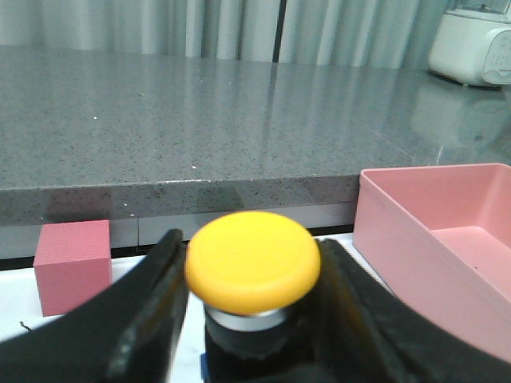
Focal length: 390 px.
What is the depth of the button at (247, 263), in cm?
10.5
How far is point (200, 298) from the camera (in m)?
0.100
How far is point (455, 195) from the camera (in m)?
0.537
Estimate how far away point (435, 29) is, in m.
1.176
